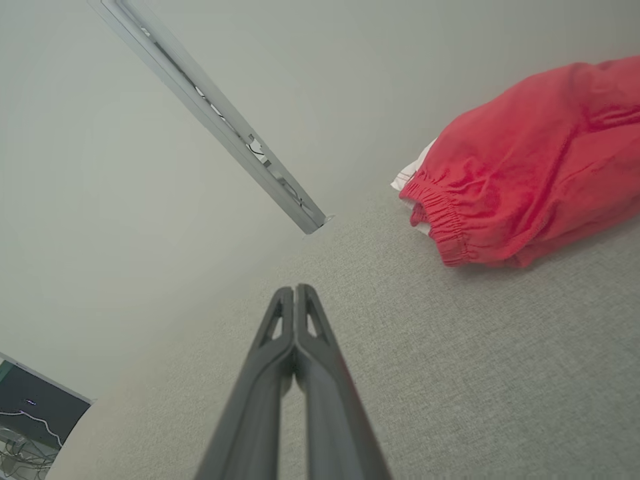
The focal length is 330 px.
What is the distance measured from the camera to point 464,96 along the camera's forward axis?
2.384 feet

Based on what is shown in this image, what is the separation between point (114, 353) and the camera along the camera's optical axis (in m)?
0.944

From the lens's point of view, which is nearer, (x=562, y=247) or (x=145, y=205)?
(x=562, y=247)

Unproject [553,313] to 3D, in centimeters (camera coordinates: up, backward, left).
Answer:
(-4.3, -20.1, -13.7)

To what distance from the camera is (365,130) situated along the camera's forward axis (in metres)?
0.744

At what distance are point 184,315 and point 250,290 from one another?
1.655ft

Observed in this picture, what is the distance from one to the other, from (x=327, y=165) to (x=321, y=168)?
0.63 inches

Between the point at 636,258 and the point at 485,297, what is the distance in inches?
3.22

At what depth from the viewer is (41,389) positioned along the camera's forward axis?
145.5 centimetres

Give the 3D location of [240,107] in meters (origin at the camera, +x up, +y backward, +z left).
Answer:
(0.279, -0.706, 0.170)

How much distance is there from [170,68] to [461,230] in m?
0.677

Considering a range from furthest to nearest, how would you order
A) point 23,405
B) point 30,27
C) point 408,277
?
point 23,405
point 30,27
point 408,277

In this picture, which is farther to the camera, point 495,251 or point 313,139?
point 313,139

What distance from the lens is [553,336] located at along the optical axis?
0.629ft

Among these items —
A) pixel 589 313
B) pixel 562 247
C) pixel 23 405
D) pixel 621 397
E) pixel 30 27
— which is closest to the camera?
pixel 621 397

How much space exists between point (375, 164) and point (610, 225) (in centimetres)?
58.2

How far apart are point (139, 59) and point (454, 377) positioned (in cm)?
76.8

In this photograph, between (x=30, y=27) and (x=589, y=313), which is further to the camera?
(x=30, y=27)

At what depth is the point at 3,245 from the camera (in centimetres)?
76.9

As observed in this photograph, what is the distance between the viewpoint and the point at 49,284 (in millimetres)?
827

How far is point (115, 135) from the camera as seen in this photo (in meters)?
0.697

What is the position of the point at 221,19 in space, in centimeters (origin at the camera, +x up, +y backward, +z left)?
(42.0, -63.8, 18.8)

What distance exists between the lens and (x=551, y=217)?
22.4 centimetres
